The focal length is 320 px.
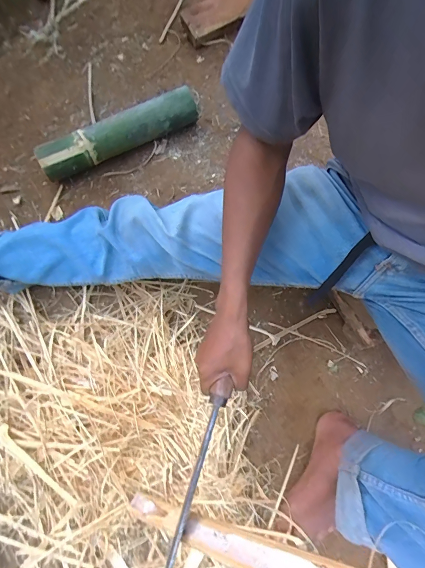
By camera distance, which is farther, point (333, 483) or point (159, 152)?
point (159, 152)

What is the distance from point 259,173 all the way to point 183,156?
1.483 feet

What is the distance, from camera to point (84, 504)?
1.737 ft

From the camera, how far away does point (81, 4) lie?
40.60 inches

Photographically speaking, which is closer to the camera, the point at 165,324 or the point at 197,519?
the point at 197,519

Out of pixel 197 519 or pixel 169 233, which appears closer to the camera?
pixel 197 519

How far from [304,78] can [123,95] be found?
73.6 centimetres

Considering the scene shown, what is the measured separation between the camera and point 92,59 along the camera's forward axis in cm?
91.4

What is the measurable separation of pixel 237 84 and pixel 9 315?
56.8 cm

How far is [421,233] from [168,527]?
48.4cm

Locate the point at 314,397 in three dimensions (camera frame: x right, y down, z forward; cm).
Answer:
(19.7, 21.8, 61.9)

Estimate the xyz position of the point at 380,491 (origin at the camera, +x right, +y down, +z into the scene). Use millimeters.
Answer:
(217, 267, 415)

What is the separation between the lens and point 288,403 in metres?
0.62

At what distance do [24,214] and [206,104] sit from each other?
52.0 cm

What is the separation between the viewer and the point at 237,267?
1.334 ft

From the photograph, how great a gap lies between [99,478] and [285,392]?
0.36 meters

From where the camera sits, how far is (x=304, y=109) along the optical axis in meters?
0.30

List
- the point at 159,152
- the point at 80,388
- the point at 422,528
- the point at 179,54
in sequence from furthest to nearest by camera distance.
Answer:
the point at 179,54 > the point at 159,152 > the point at 80,388 > the point at 422,528

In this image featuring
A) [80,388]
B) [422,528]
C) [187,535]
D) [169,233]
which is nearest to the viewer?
[422,528]

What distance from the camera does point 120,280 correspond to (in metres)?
0.59

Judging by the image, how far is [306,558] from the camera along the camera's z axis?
0.907ft

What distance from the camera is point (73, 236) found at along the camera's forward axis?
57.2cm

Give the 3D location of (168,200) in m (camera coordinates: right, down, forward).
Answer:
(-0.102, -0.192, 0.743)
